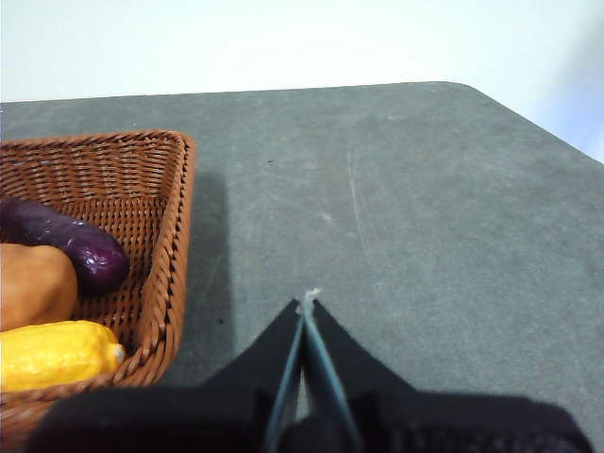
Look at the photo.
Prompt: camera to pixel (524,366) longer than camera to pixel (455,27)?
A: No
B: Yes
Response: A

Prompt: What's the distance to the basket at (160,237) from the camera position?
A: 17 in
B: 4 in
C: 7 in
D: 11 in
Response: D

Prompt: Is pixel (310,164) nearer to the point the photo was taken from than pixel (236,113)?
A: No
B: Yes
Response: B

Prompt: Compute the depth of pixel (577,174) in camera coordinates.
A: 40 in
B: 18 in
C: 4 in
D: 8 in
Response: B

Prompt: Along the viewing direction, how far away is pixel (52,58)?
A: 13 in
B: 25 in
Response: B

Prompt: Pixel (423,109) — depth?
A: 52 in
B: 25 in
C: 108 in
Response: B

